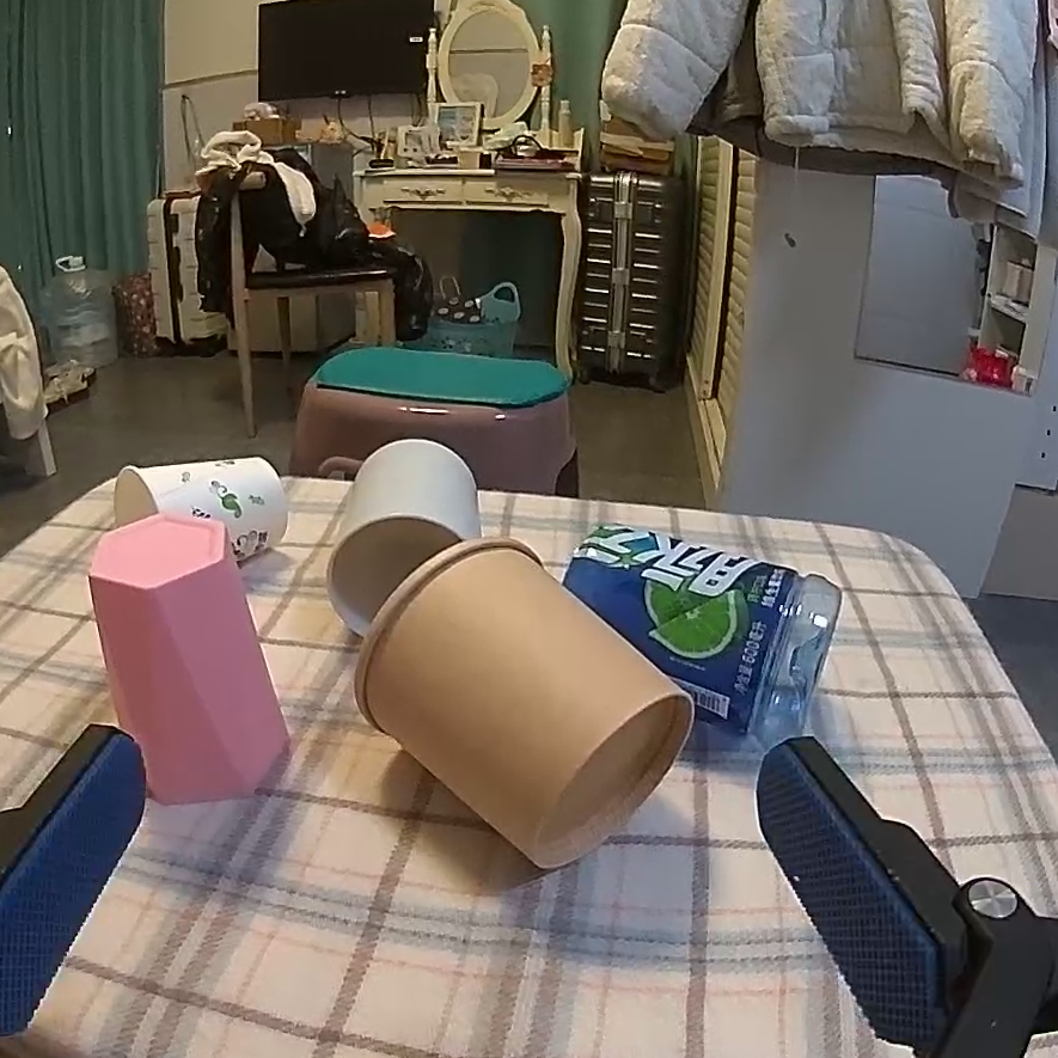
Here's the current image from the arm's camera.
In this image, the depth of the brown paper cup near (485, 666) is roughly 22.1 cm.
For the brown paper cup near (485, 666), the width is 7.4 cm.
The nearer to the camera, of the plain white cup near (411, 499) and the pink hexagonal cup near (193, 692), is the pink hexagonal cup.
